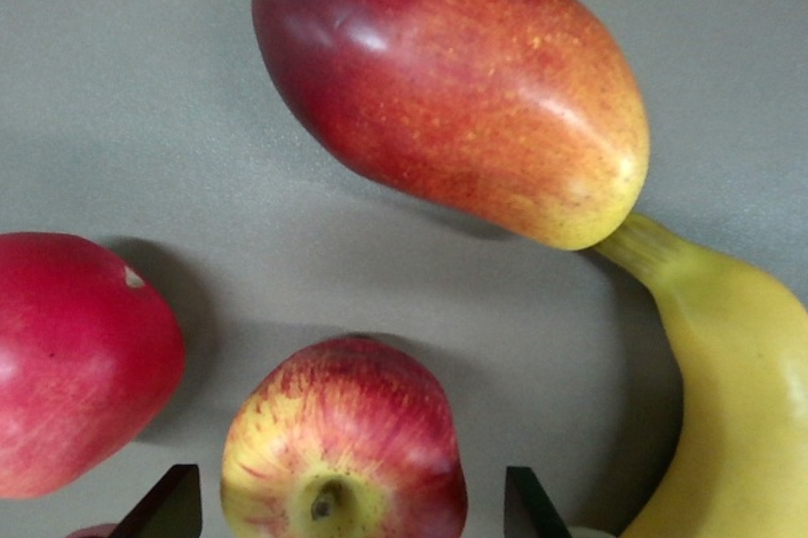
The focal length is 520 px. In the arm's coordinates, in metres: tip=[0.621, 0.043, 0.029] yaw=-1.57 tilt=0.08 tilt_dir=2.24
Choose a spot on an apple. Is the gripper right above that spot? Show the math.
Apple: pixel (343, 487)
Where the gripper would land: (352, 495)
Error right in the picture ≈ 0.001 m
Error up in the picture ≈ 0.015 m
Picture right, in the arm's axes = (cos(yaw), sin(yaw)) = (cos(-1.57), sin(-1.57)) = (0.001, -1.000)
Picture up, in the arm's axes = (-sin(yaw), cos(yaw)) = (1.000, 0.001)
Move = error right × picture right + error up × picture up = 0.001 × (0.001, -1.000) + 0.015 × (1.000, 0.001) = (0.015, -0.001) m
Target = tip + move = (0.621, 0.043) + (0.015, -0.001) = (0.636, 0.042) m
Length of the move = √(0.015² + (-0.001)²) = 0.015 m
Lined up (within 0.02 m)? 0.015 < 0.02, so yes
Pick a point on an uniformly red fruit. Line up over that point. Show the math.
Uniformly red fruit: pixel (54, 361)
Where the gripper would land: (352, 495)
Error right in the picture ≈ -0.073 m
Error up in the picture ≈ 0.051 m
Picture right, in the arm's axes = (cos(yaw), sin(yaw)) = (cos(-1.57), sin(-1.57)) = (0.001, -1.000)
Picture up, in the arm's axes = (-sin(yaw), cos(yaw)) = (1.000, 0.001)
Move = error right × picture right + error up × picture up = -0.073 × (0.001, -1.000) + 0.051 × (1.000, 0.001) = (0.051, 0.073) m
Target = tip + move = (0.621, 0.043) + (0.051, 0.073) = (0.672, 0.116) m
Length of the move = √(0.051² + 0.073²) = 0.089 m
Lined up before the move (within 0.02 m)? 0.089 ≥ 0.02, so no
